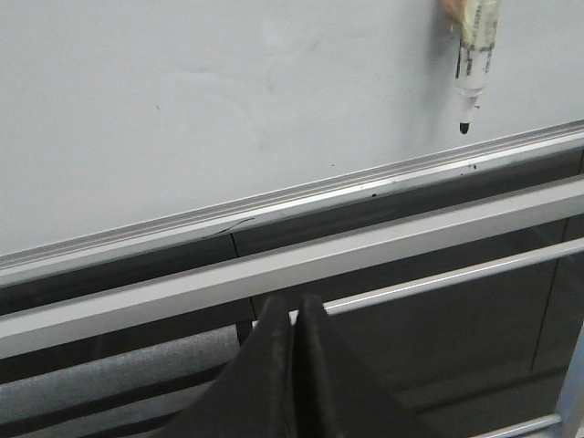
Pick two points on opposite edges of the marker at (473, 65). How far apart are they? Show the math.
True size ~ 1.6 cm
Opposite edges: (457, 63), (489, 68)
Apparent size = sqrt((489 - 457)**2 + (68 - 63)**2) = 32 px
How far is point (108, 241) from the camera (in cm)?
23.7
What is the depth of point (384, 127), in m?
0.24
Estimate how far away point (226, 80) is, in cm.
20.6
